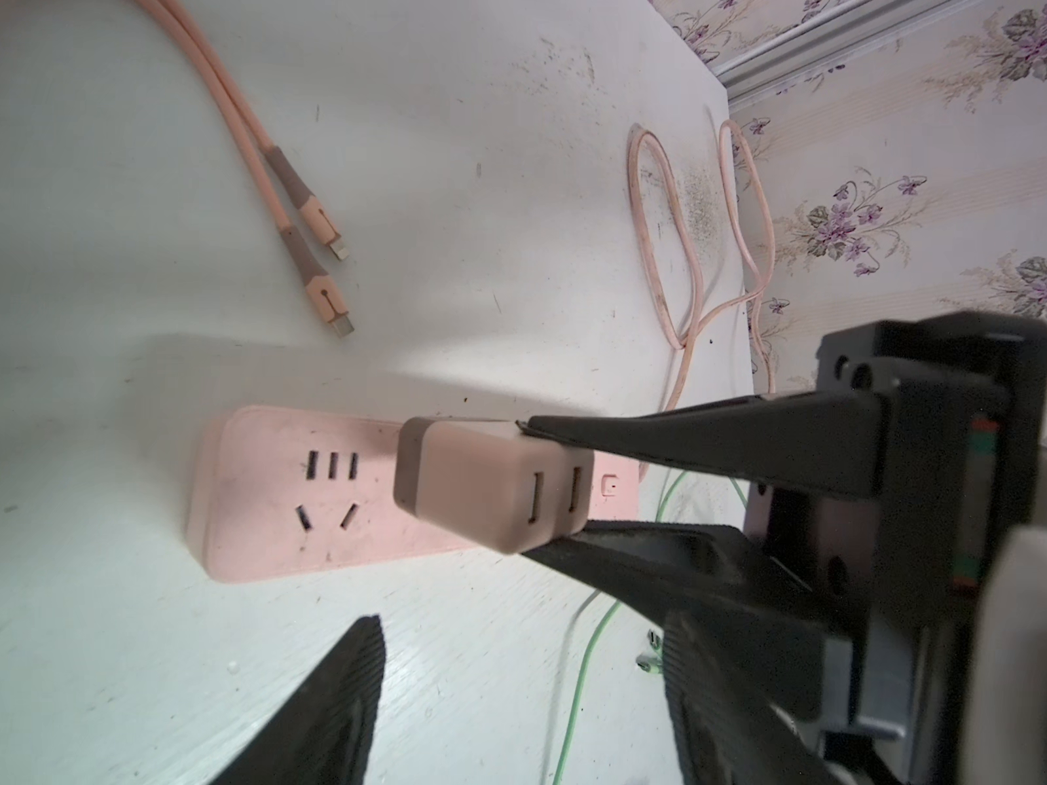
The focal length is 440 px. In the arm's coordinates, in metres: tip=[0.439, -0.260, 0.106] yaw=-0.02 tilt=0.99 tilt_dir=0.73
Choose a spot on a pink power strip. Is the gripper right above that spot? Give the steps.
Pink power strip: pixel (292, 505)
Where the gripper would land: (362, 575)
Error right in the picture ≈ -0.023 m
Error up in the picture ≈ 0.023 m
Picture right, in the arm's axes = (cos(yaw), sin(yaw)) = (cos(-0.02), sin(-0.02)) = (1.000, -0.020)
Picture up, in the arm's axes = (-sin(yaw), cos(yaw)) = (0.020, 1.000)
Move = error right × picture right + error up × picture up = -0.023 × (1.000, -0.020) + 0.023 × (0.020, 1.000) = (-0.023, 0.023) m
Goal = tip + move = (0.439, -0.260) + (-0.023, 0.023) = (0.416, -0.237) m
Length of the move = √((-0.023)² + 0.023²) = 0.033 m
Lined up (within 0.02 m)? 0.033 ≥ 0.02, so no
